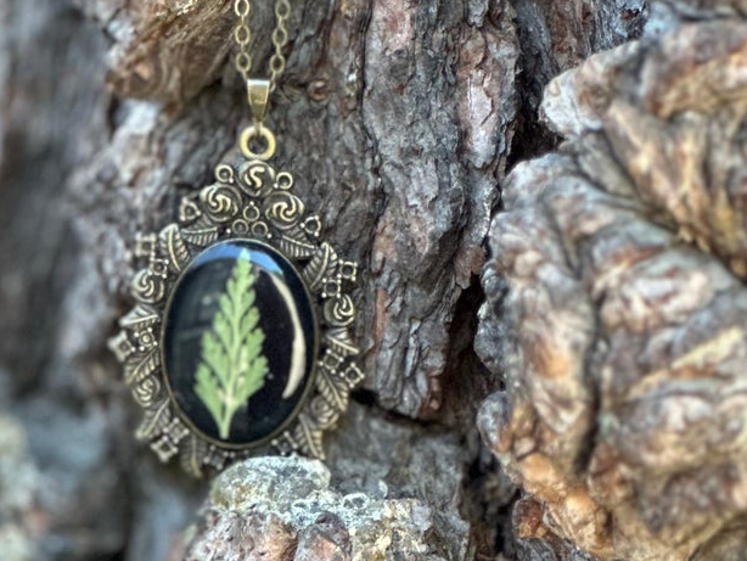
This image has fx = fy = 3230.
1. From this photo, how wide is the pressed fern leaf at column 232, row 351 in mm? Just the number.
9
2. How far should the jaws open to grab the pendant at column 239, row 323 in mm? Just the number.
31
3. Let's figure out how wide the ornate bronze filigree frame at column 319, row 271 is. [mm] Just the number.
30
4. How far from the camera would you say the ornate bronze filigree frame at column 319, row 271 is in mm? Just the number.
441
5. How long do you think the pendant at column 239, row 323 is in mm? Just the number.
46
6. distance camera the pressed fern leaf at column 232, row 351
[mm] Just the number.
440
